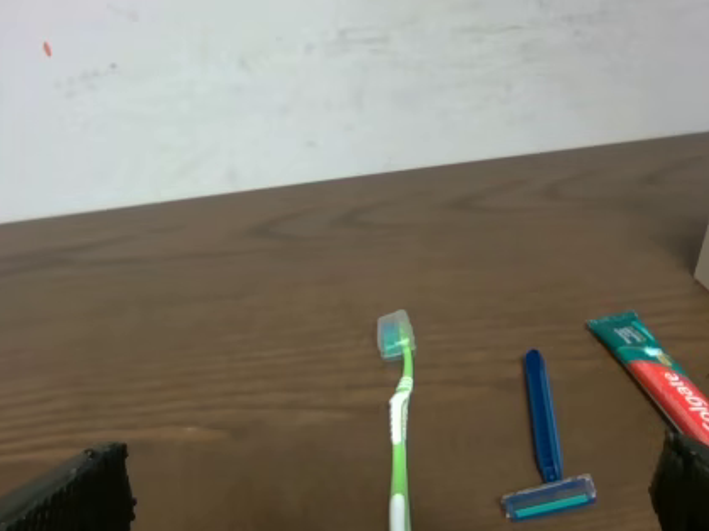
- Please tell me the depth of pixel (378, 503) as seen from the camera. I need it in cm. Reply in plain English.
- In this image, the depth of pixel (378, 503) is roughly 27.4 cm.
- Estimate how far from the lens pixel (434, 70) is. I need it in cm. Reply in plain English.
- The estimated depth of pixel (434, 70) from the camera is 56.8 cm.
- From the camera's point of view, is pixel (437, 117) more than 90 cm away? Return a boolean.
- false
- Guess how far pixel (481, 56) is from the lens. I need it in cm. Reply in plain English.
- Along the camera's viewing axis, pixel (481, 56) is 56.5 cm out.
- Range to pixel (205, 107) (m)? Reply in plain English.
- From where the picture was taken, pixel (205, 107) is about 0.567 m away.
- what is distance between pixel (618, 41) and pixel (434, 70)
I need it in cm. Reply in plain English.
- Straight-line distance, pixel (618, 41) to pixel (434, 70): 20.0 cm.
